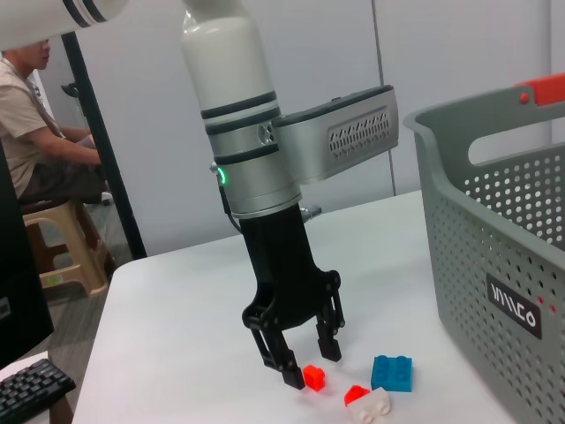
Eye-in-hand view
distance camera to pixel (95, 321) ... 213 centimetres.
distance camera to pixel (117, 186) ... 117 centimetres.
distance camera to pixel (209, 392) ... 47 centimetres.
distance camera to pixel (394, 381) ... 43 centimetres.
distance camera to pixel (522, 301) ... 32 centimetres.
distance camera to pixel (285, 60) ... 73 centimetres.
